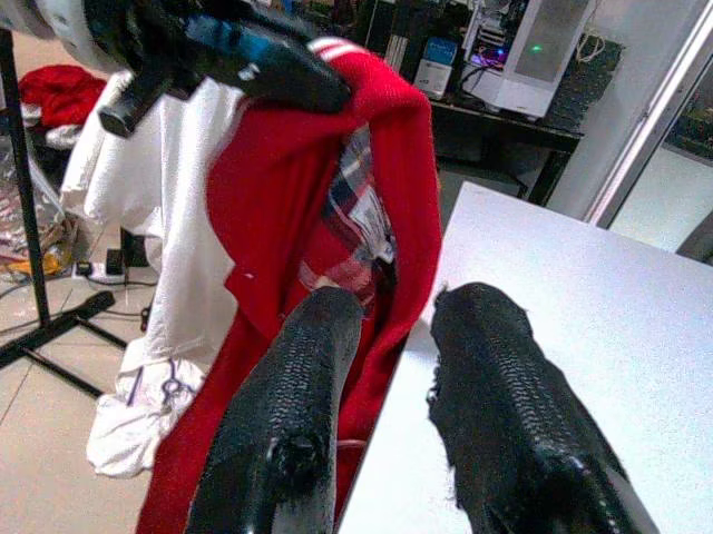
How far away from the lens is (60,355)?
1.098m

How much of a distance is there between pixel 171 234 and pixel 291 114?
1.650ft

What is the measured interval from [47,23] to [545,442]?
26.9 centimetres

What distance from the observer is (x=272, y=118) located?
0.210 m

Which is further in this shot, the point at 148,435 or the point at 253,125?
the point at 148,435

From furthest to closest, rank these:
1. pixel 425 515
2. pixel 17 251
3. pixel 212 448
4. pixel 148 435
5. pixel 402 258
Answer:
1. pixel 17 251
2. pixel 148 435
3. pixel 402 258
4. pixel 425 515
5. pixel 212 448

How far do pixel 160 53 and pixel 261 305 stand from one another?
14.6 centimetres

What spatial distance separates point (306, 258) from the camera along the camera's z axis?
0.265 m

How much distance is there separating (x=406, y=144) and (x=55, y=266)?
1429 mm

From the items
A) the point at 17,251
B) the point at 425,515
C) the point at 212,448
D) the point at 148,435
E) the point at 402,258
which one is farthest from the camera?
the point at 17,251

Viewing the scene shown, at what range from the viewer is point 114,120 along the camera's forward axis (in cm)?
18.0

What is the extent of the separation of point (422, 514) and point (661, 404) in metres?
0.211

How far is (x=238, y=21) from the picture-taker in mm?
197

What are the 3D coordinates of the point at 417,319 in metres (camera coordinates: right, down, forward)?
(0.035, 0.035, 0.260)

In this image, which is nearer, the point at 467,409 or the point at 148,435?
the point at 467,409

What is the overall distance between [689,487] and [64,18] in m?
0.386

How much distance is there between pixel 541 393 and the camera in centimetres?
6.3

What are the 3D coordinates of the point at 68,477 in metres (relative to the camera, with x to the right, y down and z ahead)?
(-0.567, 0.429, 0.867)

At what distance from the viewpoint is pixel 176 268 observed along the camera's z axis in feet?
2.177

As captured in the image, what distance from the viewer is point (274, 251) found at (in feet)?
0.848

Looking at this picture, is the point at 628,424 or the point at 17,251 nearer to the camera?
the point at 628,424

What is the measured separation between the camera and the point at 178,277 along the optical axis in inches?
26.45

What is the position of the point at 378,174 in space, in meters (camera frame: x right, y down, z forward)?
(0.011, -0.043, 0.220)
